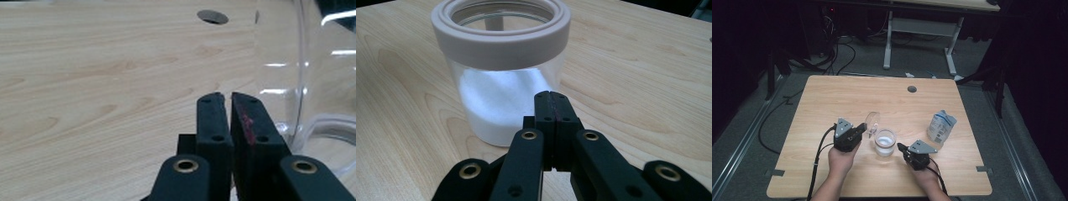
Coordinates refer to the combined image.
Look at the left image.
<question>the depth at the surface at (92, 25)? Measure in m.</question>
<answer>0.390 m</answer>
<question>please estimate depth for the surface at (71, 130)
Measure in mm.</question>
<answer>254 mm</answer>
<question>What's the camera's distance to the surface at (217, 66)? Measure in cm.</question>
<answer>36.1 cm</answer>
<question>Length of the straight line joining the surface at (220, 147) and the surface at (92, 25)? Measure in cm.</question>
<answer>35.0 cm</answer>
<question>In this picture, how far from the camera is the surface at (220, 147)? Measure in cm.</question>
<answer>7.7 cm</answer>
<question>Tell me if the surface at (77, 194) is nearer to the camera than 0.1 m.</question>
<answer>no</answer>
